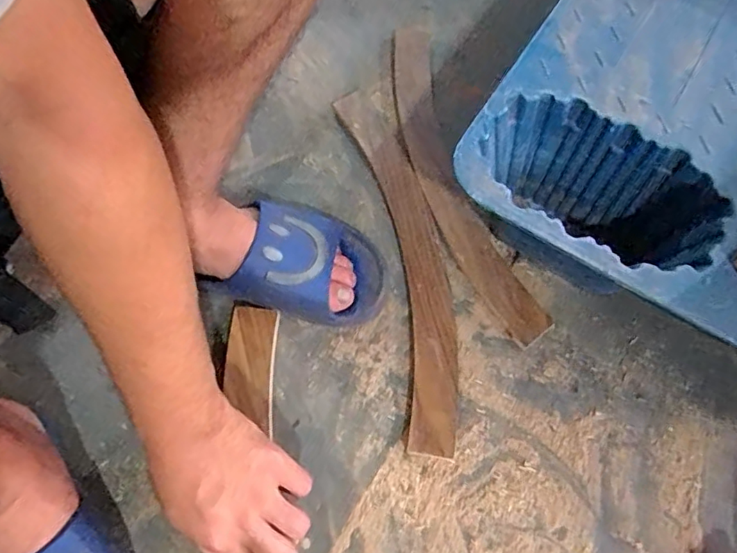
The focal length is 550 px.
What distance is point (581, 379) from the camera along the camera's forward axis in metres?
0.56

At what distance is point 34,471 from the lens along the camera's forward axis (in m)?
0.46

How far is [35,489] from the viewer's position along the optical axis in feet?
1.48

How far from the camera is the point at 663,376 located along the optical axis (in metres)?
0.55

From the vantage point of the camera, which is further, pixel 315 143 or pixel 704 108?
pixel 315 143

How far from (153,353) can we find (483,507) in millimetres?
332

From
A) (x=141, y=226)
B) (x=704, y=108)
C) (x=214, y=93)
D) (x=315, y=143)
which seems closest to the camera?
(x=141, y=226)

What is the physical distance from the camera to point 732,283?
442 mm

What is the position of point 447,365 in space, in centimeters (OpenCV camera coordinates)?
(8.0, 8.9, 54.5)

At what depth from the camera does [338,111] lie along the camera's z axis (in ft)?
2.27

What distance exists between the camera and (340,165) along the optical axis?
2.185ft

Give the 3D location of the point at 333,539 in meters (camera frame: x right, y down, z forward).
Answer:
(-0.032, 0.240, 0.506)

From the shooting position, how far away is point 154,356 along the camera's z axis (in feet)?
1.21

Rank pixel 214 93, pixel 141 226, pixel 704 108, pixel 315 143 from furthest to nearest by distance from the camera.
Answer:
pixel 315 143 → pixel 704 108 → pixel 214 93 → pixel 141 226

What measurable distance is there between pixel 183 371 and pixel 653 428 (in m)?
0.45

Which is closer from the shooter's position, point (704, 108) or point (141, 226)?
point (141, 226)

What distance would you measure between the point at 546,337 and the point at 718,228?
0.20 metres

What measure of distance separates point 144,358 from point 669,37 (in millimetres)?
600

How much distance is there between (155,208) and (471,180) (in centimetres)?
27.8

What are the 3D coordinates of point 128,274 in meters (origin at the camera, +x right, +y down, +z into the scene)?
(-0.135, -0.001, 0.324)

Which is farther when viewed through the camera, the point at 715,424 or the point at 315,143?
the point at 315,143

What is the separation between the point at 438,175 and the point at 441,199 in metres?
0.03

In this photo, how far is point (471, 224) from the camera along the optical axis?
24.47 inches
